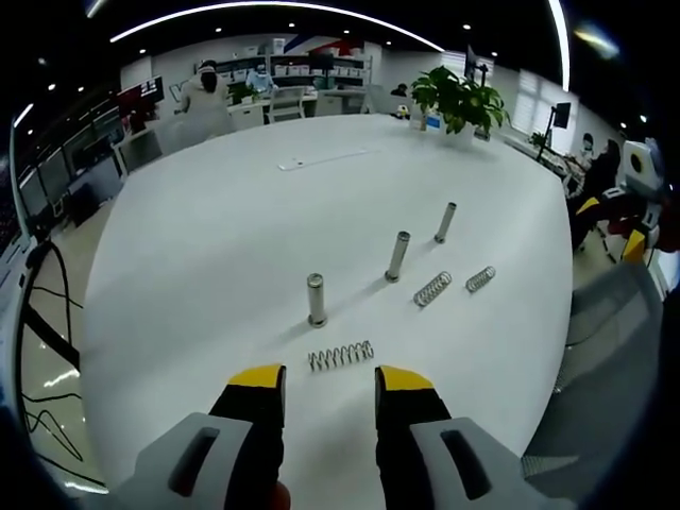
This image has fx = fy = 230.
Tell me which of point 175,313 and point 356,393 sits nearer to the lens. point 356,393
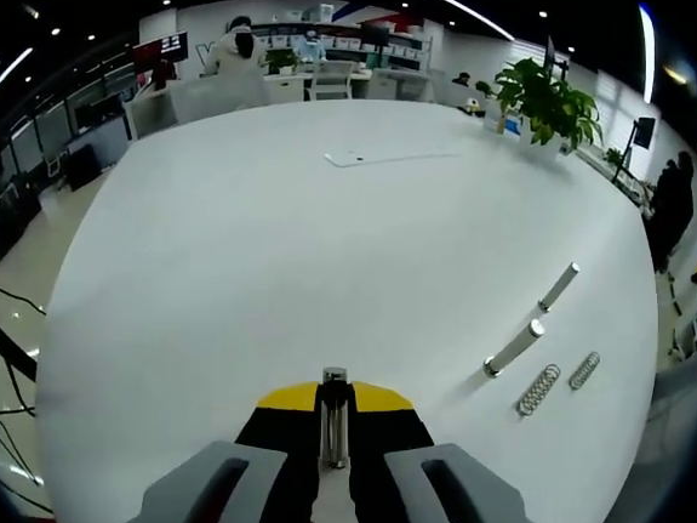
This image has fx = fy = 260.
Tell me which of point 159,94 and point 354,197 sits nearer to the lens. point 354,197
